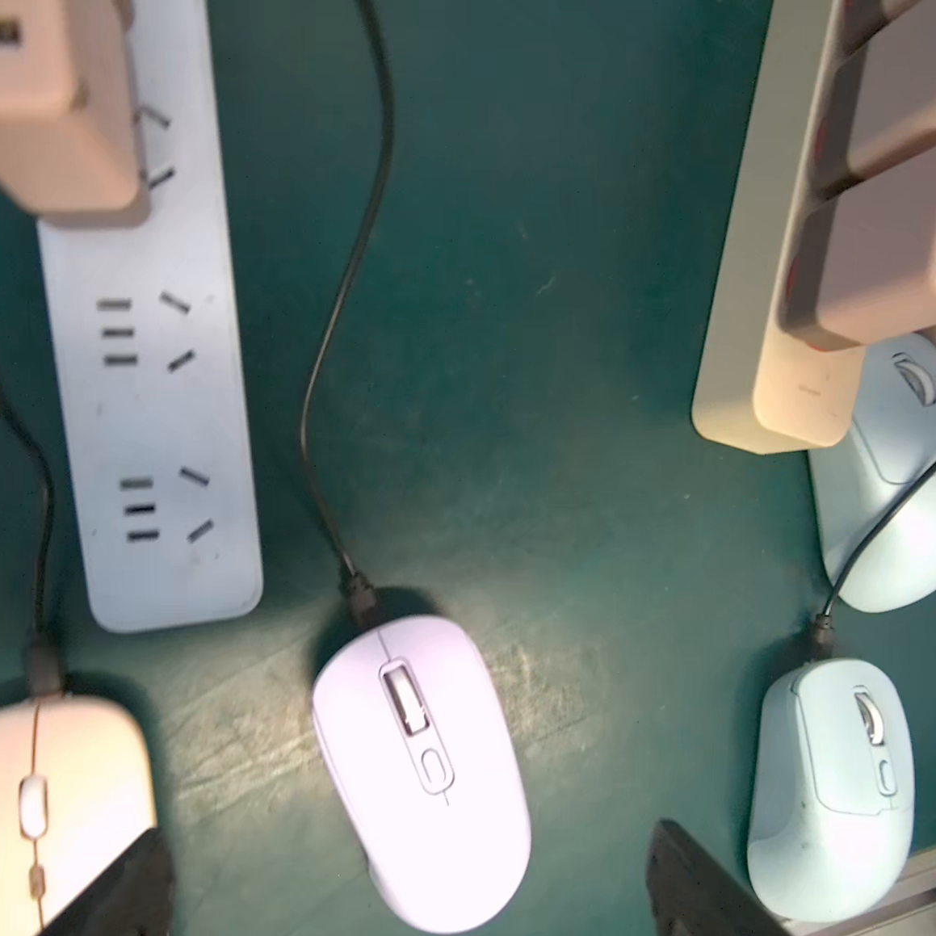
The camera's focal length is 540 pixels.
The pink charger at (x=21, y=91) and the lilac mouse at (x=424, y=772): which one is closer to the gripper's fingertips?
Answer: The lilac mouse
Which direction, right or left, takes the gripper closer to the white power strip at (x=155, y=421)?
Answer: Left
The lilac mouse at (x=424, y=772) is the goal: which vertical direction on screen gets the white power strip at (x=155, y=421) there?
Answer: Down
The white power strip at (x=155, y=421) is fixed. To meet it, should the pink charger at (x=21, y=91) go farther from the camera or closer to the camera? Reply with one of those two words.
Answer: Farther
